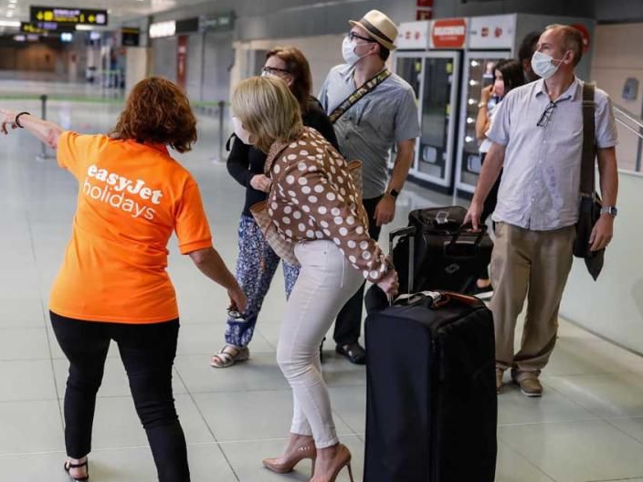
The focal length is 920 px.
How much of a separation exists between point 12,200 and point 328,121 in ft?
20.2

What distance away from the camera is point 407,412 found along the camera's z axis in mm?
2709

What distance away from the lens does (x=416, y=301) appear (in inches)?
112

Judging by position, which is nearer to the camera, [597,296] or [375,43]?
[375,43]

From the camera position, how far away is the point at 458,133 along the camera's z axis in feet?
38.9

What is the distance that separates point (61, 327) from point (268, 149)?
0.85 m

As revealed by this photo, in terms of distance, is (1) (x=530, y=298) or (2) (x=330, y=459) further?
(1) (x=530, y=298)

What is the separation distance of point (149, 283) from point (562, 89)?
7.43 ft

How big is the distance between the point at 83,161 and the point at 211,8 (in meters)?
27.0

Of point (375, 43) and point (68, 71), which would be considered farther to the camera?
point (68, 71)

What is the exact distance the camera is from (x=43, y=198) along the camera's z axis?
9549 millimetres

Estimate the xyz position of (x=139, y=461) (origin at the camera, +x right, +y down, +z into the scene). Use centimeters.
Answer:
(-67, 81, 335)

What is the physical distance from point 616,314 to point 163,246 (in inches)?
132

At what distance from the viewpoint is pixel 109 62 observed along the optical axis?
186 ft

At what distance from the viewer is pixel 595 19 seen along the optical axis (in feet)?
34.3

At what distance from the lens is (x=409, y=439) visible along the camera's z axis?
2720 mm

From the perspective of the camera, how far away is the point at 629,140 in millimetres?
9952

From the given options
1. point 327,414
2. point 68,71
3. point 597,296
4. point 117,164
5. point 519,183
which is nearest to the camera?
point 117,164

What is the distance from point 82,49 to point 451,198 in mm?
66585

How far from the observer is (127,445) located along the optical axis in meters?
3.48

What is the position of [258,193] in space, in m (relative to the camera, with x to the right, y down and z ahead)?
(-0.28, -0.21, 4.15)

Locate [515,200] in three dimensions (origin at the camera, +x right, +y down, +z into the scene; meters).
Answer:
(0.87, -0.18, 4.16)

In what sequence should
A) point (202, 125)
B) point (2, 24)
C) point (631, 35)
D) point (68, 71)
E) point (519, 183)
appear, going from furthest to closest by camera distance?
point (68, 71)
point (2, 24)
point (202, 125)
point (631, 35)
point (519, 183)
